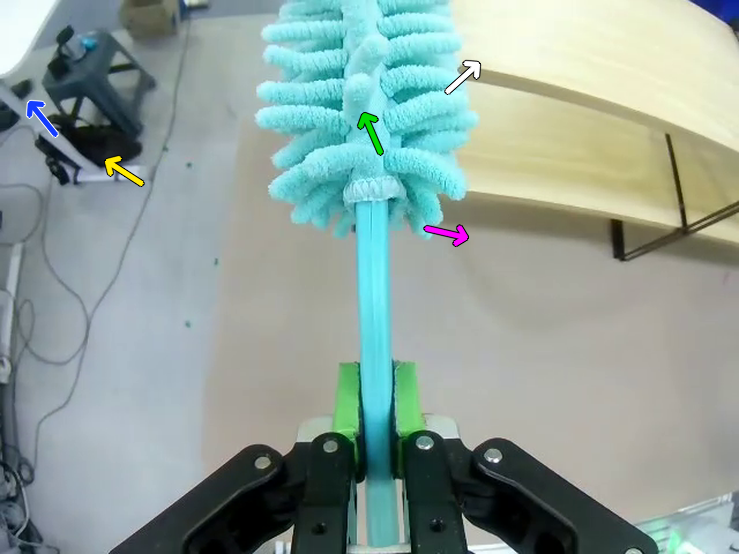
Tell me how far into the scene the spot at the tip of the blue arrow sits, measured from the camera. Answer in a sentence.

The range from the camera to the spot at the tip of the blue arrow is 133.4 cm.

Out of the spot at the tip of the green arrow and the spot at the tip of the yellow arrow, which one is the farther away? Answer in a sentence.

Between the spot at the tip of the green arrow and the spot at the tip of the yellow arrow, the one lying at greater depth is the spot at the tip of the yellow arrow.

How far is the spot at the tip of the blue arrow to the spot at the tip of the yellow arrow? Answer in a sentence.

The spot at the tip of the blue arrow and the spot at the tip of the yellow arrow are 67.5 cm apart.

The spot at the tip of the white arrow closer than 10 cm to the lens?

no

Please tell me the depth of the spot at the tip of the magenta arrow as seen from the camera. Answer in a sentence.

From the lens, the spot at the tip of the magenta arrow is about 56.4 cm away.

